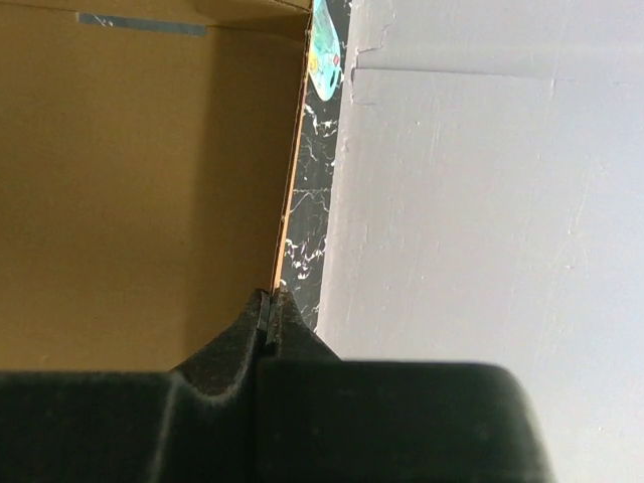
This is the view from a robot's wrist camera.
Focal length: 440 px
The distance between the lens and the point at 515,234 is 21.1 in.
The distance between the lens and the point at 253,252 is 6.4 in.
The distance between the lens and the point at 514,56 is 20.1 in.
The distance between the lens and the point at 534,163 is 20.5 in.
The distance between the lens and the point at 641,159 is 19.2 in.
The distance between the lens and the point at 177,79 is 6.3 in.
